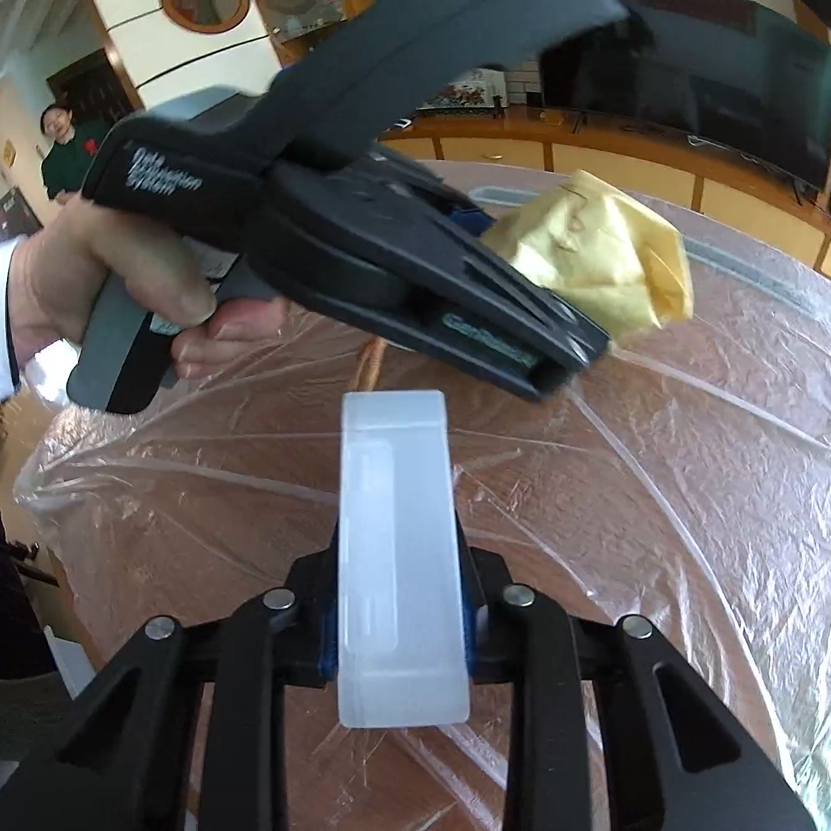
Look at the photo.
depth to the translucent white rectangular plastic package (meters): 0.084
